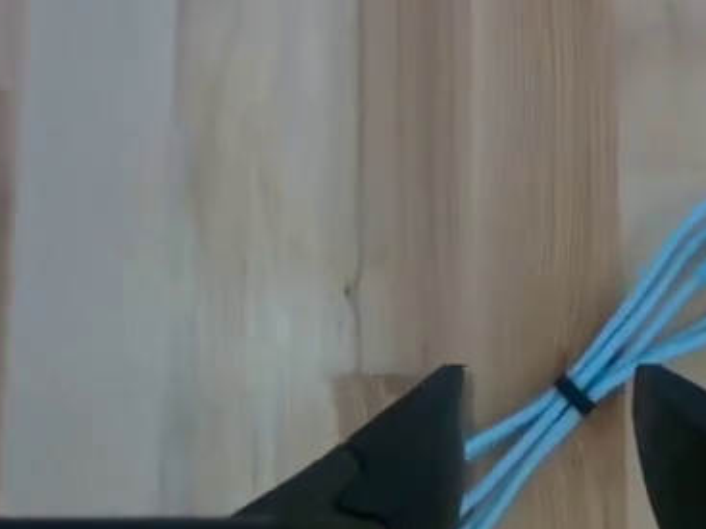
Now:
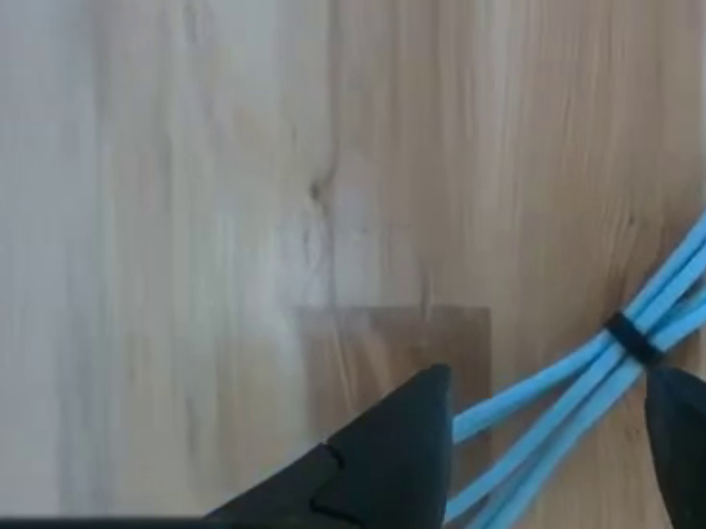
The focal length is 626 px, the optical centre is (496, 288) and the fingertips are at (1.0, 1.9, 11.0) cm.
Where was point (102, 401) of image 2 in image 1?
[190, 439]
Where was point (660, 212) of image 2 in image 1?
[591, 305]
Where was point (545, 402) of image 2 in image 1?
[513, 439]
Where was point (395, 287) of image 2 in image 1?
[403, 360]
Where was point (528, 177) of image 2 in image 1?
[497, 280]
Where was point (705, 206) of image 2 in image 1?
[622, 298]
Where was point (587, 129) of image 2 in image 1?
[539, 245]
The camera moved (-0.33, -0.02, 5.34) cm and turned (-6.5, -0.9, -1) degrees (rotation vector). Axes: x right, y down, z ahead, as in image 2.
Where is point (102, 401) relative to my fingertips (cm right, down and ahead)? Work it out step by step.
Same point in image 1: (190, 439)
Lens distortion: small
Corrected for the turn = (190, 439) rotated by (6.5, 0.9, 1) degrees = (206, 360)
Disparity in x = 206 - 102 = 104 px
Pixels from centre = 206 - 496 = -290 px
Depth = (focal length * move right - pixels from centre * move ahead) / disparity = (626 * (-0.33) - (-290) * 5.34) / 104 = (-206.58 - (-1548.6)) / 104 = 1342.02 / 104 = 12.9 cm
Right of the camera = (x - centre x) * depth / focal length = (102 - 496) * 12.9 / 626 = -8.1 cm
Down from the camera = (y - centre y) * depth / focal length = (401 - 288) * 12.9 / 626 = 2.3 cm
Offset = (right, down, depth) - fingertips = (-8.1, 2.3, 12.9) - (1.0, 1.9, 11.0) = (-9.1, 0.4, 1.9) cm
Is that point where the fingertips would close? no
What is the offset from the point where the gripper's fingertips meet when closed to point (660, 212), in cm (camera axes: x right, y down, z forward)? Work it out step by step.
Same point in image 1: (591, 305)
Lens distortion: small
Corrected for the turn = (591, 305) rotated by (6.5, 0.9, 1) degrees = (602, 236)
Disparity in x = 602 - 660 = -58 px
Pixels from centre = 602 - 496 = 106 px
Depth = (focal length * move right - pixels from centre * move ahead) / disparity = (626 * (-0.33) - 106 * 5.34) / (-58) = (-206.58 - 566.04) / (-58) = -772.62 / (-58) = 13.3 cm
Right of the camera = (x - centre x) * depth / focal length = (660 - 496) * 13.3 / 626 = 3.5 cm
Down from the camera = (y - centre y) * depth / focal length = (212 - 288) * 13.3 / 626 = -1.6 cm
Offset = (right, down, depth) - fingertips = (3.5, -1.6, 13.3) - (1.0, 1.9, 11.0) = (2.5, -3.5, 2.3) cm
Is that point where the fingertips would close? no
